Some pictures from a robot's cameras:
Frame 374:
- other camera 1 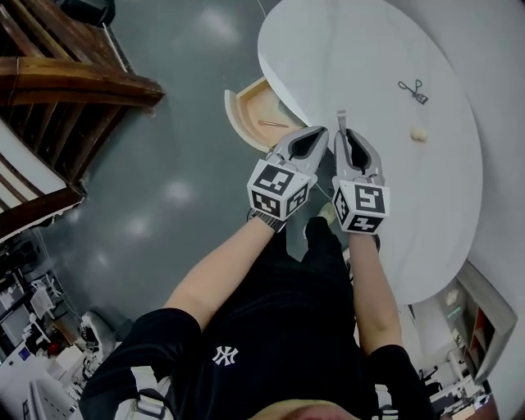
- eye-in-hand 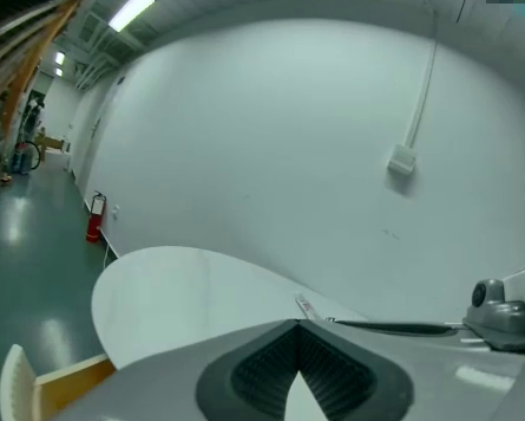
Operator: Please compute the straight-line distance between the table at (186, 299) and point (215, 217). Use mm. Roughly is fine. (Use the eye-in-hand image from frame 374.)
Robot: 544 mm.
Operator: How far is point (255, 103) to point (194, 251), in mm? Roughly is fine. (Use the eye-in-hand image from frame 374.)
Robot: 732 mm.
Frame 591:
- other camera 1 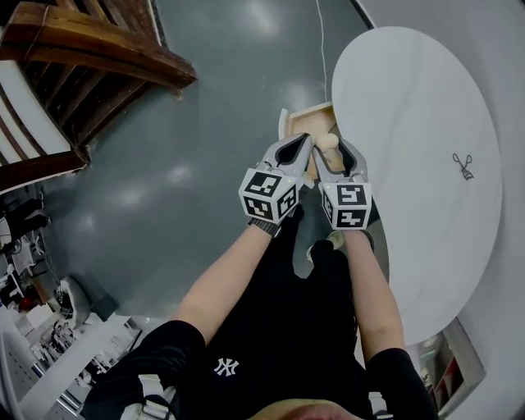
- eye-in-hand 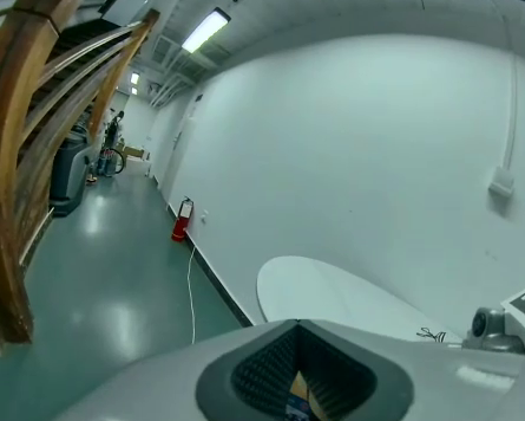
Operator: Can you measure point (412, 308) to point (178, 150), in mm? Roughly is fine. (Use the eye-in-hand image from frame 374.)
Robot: 1369 mm.
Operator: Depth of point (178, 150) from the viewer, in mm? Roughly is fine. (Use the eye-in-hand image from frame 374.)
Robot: 1034 mm.
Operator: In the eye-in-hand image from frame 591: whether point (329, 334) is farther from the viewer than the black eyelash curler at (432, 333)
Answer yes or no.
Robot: No.
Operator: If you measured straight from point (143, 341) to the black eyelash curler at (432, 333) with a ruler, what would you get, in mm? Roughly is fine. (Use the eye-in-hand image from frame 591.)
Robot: 1222 mm.
